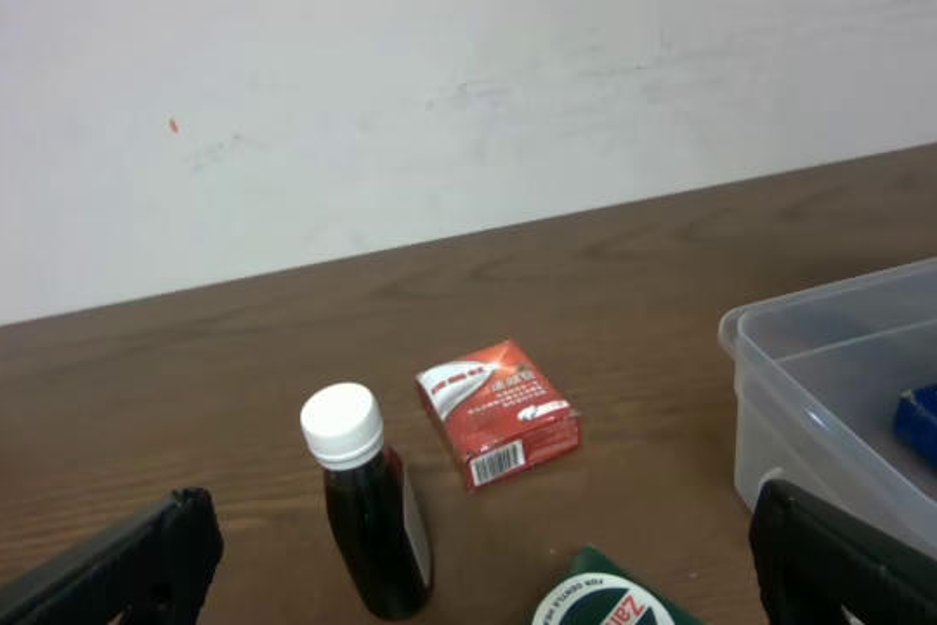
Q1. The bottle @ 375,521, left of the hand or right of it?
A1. Left.

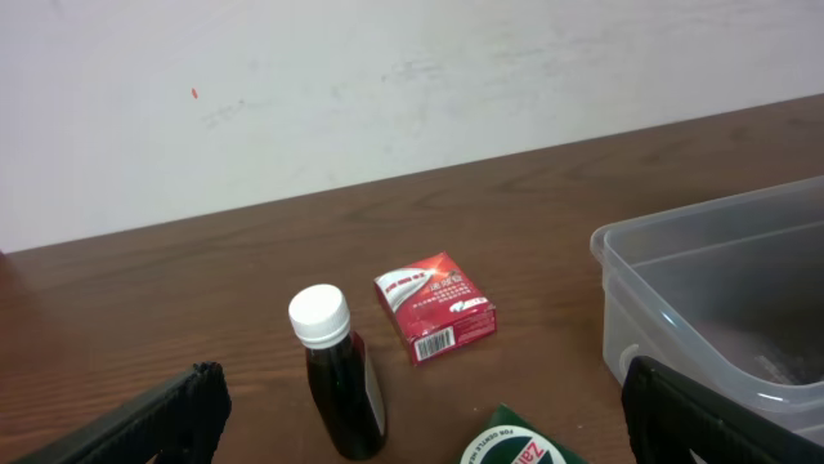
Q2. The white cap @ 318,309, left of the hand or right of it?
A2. Left.

